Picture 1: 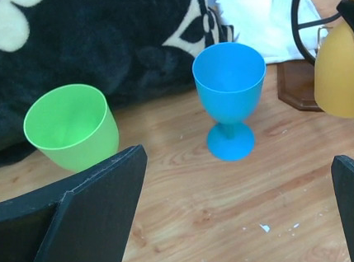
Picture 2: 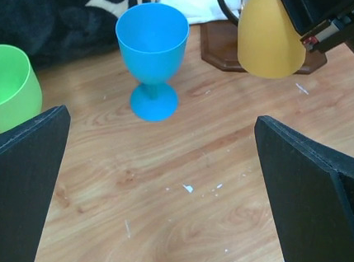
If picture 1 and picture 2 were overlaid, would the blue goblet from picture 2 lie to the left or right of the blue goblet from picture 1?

Left.

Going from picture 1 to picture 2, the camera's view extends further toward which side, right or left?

Right.

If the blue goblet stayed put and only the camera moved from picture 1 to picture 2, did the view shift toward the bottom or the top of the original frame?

The bottom.

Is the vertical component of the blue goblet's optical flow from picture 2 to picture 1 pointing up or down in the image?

Down.

